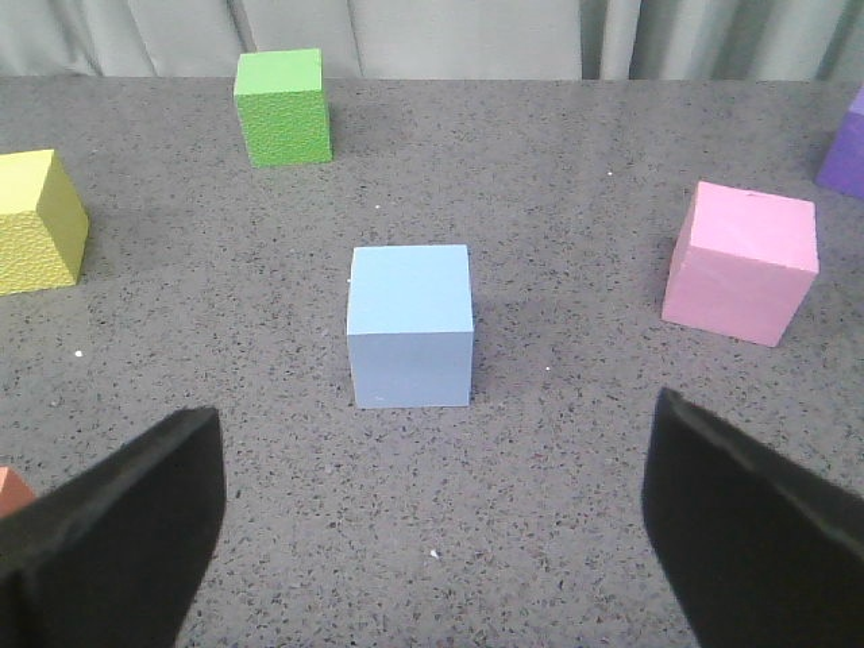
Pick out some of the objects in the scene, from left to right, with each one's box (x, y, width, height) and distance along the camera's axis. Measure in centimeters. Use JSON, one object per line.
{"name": "yellow cube", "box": [0, 150, 89, 144], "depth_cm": 38.4}
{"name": "orange cube", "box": [0, 467, 35, 50], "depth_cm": 26.1}
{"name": "green cube", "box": [234, 49, 98, 117], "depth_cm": 46.6}
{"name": "light blue cube", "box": [347, 244, 127, 164], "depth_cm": 30.9}
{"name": "pink cube", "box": [662, 181, 156, 166], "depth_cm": 34.4}

